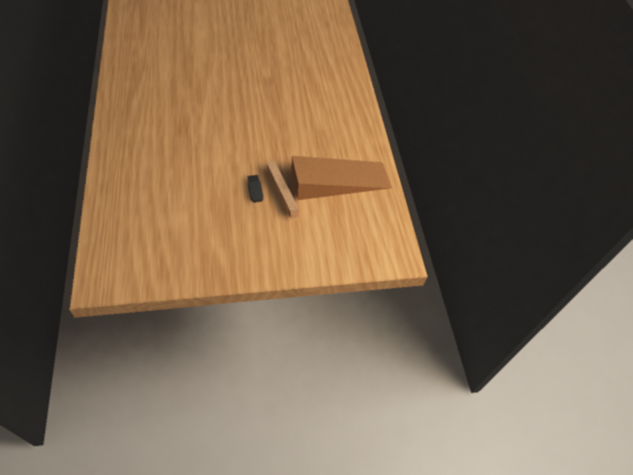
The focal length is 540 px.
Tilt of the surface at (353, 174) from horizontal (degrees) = 15
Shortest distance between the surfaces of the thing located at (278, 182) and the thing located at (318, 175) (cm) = 1
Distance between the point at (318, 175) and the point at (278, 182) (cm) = 7
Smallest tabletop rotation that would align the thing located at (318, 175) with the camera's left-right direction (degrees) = 12
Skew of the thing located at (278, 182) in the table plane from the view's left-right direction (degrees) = 67
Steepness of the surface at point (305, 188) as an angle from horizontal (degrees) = 88
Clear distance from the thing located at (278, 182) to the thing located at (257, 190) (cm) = 2
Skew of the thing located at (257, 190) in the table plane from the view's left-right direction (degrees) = 78
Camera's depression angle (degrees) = 56
